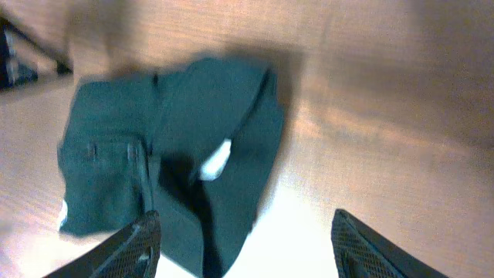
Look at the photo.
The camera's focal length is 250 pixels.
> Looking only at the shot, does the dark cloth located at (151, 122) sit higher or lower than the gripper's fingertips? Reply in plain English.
The dark cloth located at (151, 122) is higher in the shot.
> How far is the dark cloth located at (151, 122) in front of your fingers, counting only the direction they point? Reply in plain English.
The forward distance from the fingertips along the gripper's axis to the dark cloth is 172 mm.
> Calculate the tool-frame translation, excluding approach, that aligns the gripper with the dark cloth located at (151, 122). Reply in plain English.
In the end effector's frame, pointing the fingers straight at the dark cloth located at (151, 122) calls for a shift of 98 mm to the left and 23 mm down.
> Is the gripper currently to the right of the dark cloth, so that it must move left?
yes
